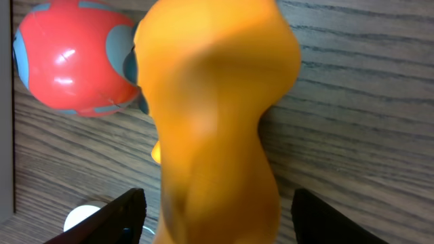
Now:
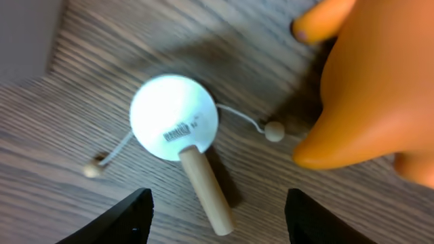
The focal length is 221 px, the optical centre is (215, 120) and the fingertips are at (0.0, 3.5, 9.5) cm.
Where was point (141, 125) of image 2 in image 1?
out of view
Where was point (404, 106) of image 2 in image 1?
out of view
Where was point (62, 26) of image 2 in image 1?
[15, 181]
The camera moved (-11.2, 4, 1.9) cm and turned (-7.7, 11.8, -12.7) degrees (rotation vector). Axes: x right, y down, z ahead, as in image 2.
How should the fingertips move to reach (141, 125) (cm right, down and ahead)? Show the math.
In image 1: out of view, so can't triangulate
Depth by eye ≈ 12.9 cm
Right of the camera = (x - centre x) × depth / focal length = (141 - 215) × 12.9 / 221 = -4.3 cm
Down from the camera = (y - centre y) × depth / focal length = (125 - 120) × 12.9 / 221 = 0.3 cm
Offset = (right, down, depth) - fingertips = (-4.3, 0.3, 12.9) - (0.0, 3.5, 9.5) = (-4.3, -3.2, 3.4) cm
Is that point where the fingertips would close? no
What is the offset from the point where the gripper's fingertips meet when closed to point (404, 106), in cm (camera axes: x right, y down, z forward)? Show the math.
In image 1: out of view, so can't triangulate
Depth by eye ≈ 7.5 cm
Right of the camera ≈ 6.6 cm
Down from the camera ≈ -0.5 cm
Offset = (right, down, depth) - fingertips = (6.6, -0.5, 7.5) - (0.0, 3.5, 9.5) = (6.6, -4.0, -2.0) cm
Is that point where the fingertips would close? no
